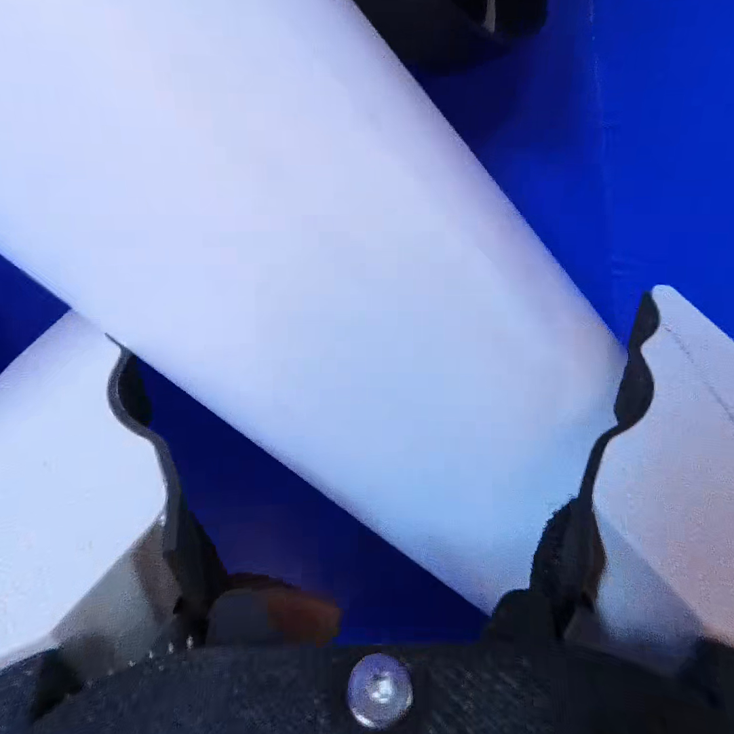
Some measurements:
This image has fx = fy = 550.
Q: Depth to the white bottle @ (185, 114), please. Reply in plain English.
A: In this image, the depth of the white bottle @ (185, 114) is roughly 0.074 m.
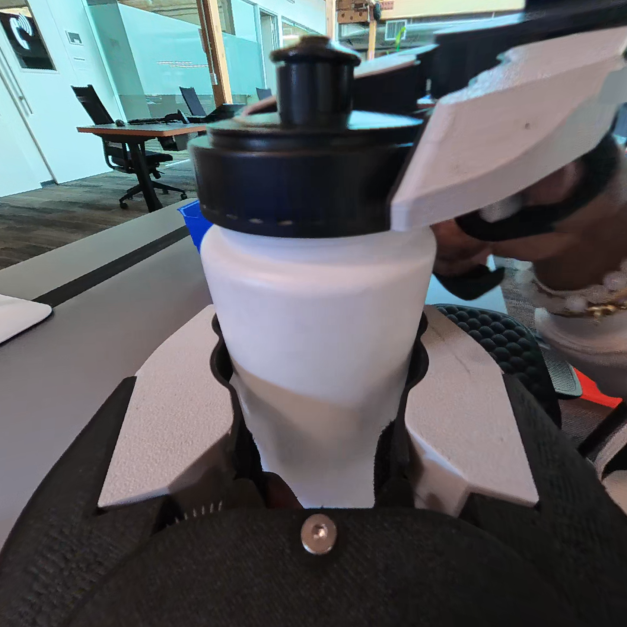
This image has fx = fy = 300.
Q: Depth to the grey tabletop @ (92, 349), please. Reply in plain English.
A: In this image, the depth of the grey tabletop @ (92, 349) is roughly 0.334 m.
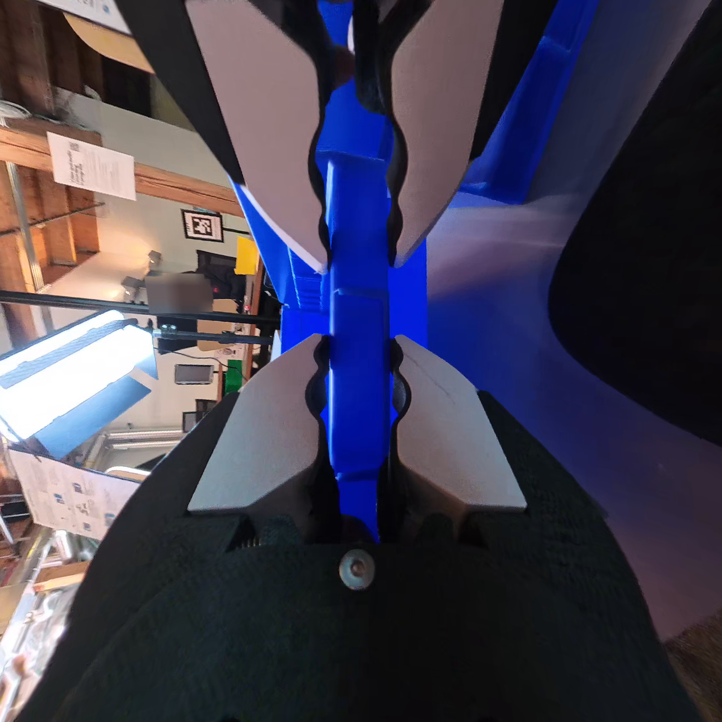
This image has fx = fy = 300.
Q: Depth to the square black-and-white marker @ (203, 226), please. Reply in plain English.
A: In this image, the depth of the square black-and-white marker @ (203, 226) is roughly 2.611 m.
